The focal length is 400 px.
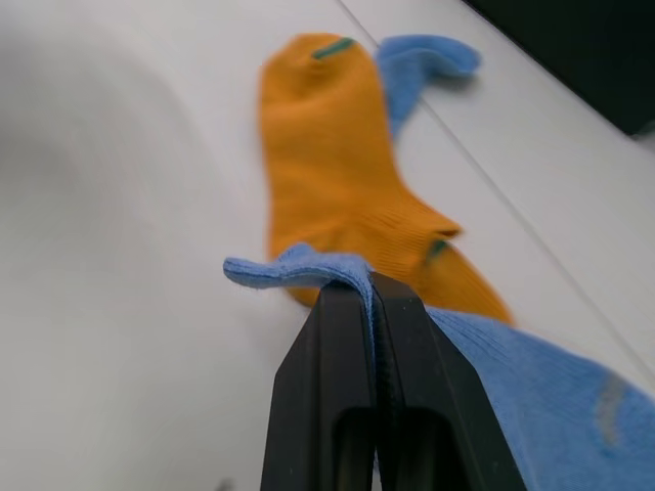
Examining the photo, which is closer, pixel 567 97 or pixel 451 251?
pixel 451 251

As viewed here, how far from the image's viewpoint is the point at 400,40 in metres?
0.30

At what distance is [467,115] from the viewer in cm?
30.7

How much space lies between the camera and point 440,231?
193 millimetres

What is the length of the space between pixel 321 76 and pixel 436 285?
0.480 ft

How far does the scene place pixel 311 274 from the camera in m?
0.10

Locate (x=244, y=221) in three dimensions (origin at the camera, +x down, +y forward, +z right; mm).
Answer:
(-11, 198, -42)

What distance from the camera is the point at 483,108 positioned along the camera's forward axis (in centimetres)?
32.0

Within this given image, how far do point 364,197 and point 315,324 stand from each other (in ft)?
0.48

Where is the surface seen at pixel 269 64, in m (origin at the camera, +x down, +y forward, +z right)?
(-0.117, 0.260, -0.038)

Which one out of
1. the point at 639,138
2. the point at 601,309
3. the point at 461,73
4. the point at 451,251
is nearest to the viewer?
the point at 451,251

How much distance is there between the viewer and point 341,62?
0.24m

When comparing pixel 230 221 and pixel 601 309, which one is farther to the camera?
pixel 601 309

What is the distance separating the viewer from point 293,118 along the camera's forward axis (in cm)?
22.8

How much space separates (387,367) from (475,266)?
0.17 m

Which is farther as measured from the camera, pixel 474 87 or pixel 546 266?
pixel 474 87

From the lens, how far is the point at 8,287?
0.496ft

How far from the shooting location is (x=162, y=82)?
0.23 meters

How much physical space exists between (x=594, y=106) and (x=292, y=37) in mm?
300

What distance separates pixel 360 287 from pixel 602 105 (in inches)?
16.43

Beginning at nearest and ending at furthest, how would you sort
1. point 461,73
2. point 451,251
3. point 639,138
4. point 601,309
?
1. point 451,251
2. point 601,309
3. point 461,73
4. point 639,138

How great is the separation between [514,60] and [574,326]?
293 mm

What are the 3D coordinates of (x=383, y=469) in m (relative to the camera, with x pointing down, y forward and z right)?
(0.037, 0.064, 0.009)
